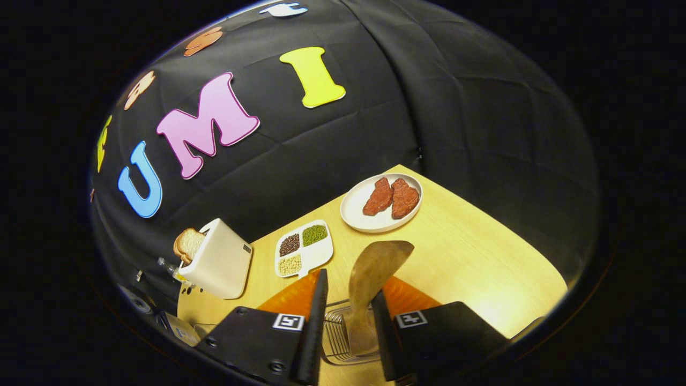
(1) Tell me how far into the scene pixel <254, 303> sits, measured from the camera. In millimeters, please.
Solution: Approximately 288 millimeters.
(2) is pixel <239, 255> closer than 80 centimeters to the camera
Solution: yes
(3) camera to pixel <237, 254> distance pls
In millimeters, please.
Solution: Pixel <237, 254> sits about 391 millimeters away.
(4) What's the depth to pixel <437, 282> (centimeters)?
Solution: 20.4 centimeters or so.
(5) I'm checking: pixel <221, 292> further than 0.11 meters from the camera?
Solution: yes
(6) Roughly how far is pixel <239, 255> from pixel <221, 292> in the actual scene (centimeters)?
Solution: They're about 14.5 centimeters apart.
